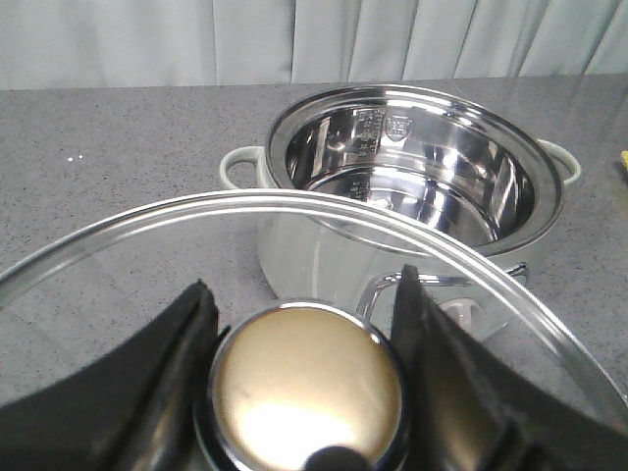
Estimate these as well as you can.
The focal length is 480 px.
extra depth of the pot at pixel [411, 185] over pixel [403, 391]: 39.0 centimeters
extra depth of pixel [233, 39] over pixel [560, 354]: 52.9 centimeters
extra depth of pixel [296, 39] over pixel [210, 247]: 24.3 centimeters
extra depth of pixel [489, 124] over pixel [26, 371]: 7.8 centimeters
estimated 3D distance, pixel [560, 354] to the pot at pixel [411, 185]: 33.0 centimeters
real distance pixel [210, 247] to pixel [489, 124]: 28.7 centimeters
direct distance pixel [233, 39]–pixel [26, 371]: 50.7 centimeters
